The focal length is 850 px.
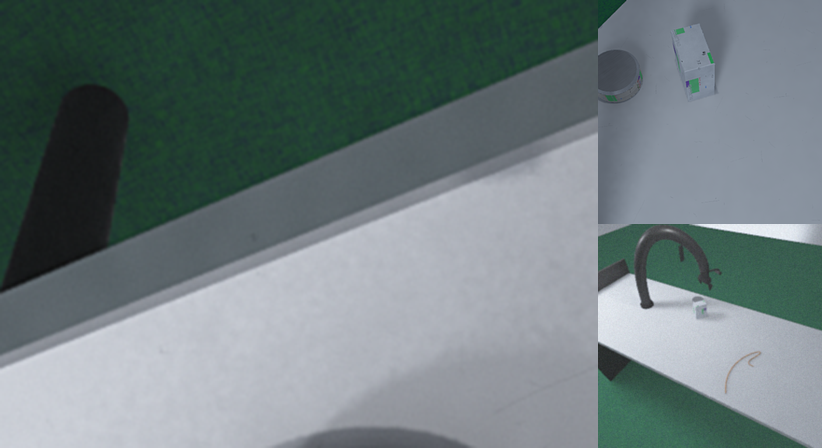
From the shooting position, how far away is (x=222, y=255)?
0.587ft

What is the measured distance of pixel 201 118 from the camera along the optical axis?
3.585ft

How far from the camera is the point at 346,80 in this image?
108.3 centimetres

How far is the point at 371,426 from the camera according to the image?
0.202 metres

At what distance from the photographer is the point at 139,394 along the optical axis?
191 mm

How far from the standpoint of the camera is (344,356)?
18.9 cm

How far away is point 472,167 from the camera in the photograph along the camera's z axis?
167 millimetres

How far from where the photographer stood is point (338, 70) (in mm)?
1074

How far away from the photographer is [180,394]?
7.56 inches
